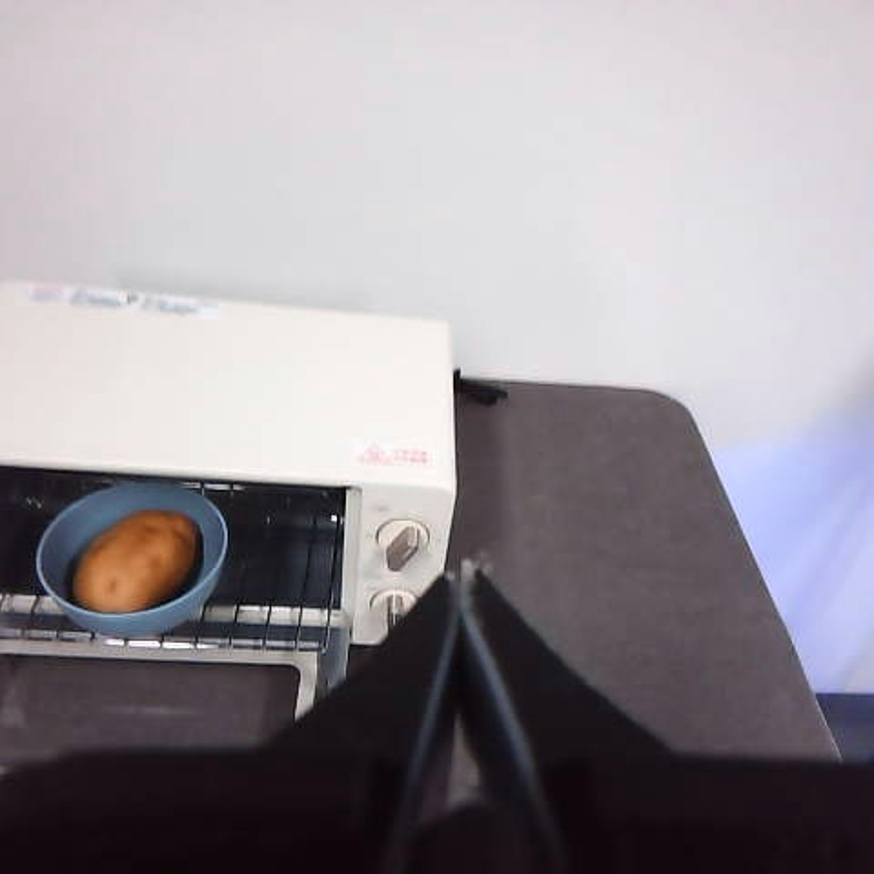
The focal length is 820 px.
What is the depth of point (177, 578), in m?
0.590
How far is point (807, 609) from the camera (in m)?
1.337
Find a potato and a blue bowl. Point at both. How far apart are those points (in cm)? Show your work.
Potato: at (137, 563), depth ~ 56.9 cm
Blue bowl: at (93, 514), depth ~ 60.8 cm
Gap in the image plane ~ 5.6 cm
Depth gap = 60.8 - 56.9 = 3.9 cm
Total distance = sqrt(gap in the image plane**2 + depth gap**2) = sqrt(5.6**2 + 3.9**2) = 6.8 cm
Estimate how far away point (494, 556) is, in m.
0.771
